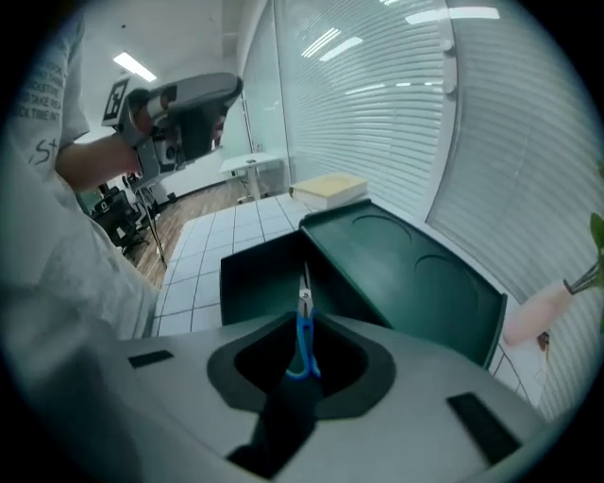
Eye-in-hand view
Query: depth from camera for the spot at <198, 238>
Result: 30.9 cm
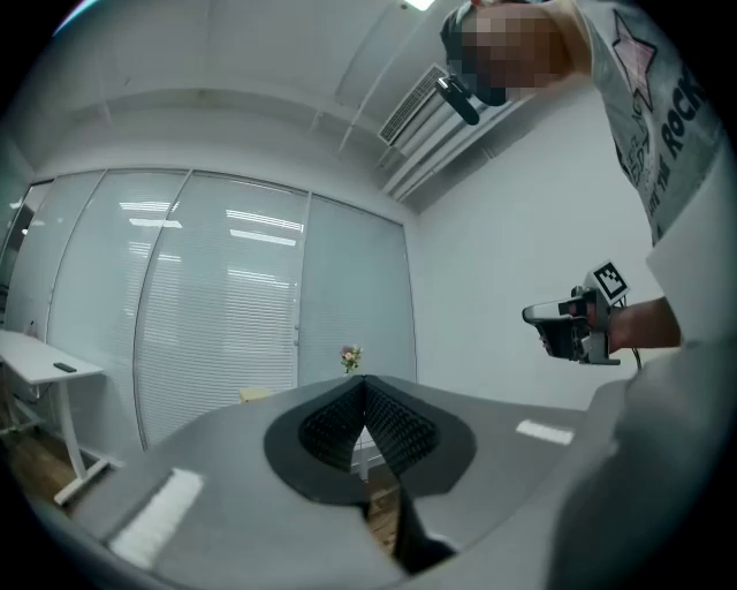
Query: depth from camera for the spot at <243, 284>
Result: 100.9 cm
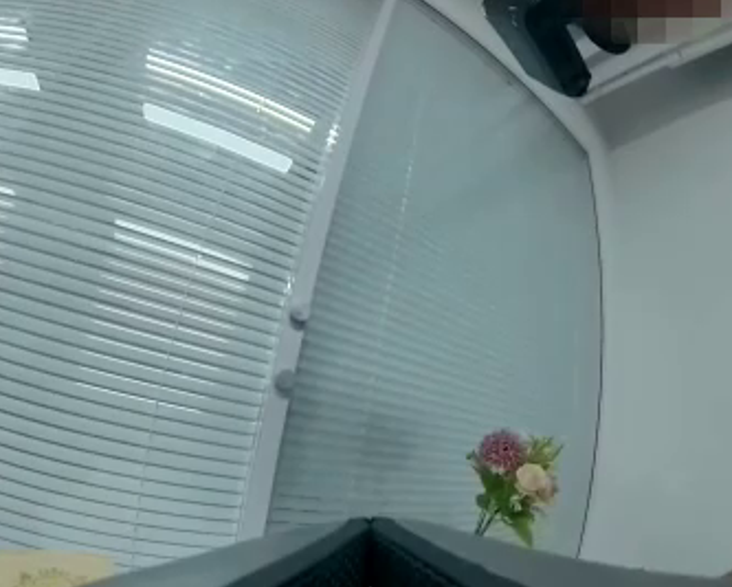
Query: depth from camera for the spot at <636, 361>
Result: 107.5 cm
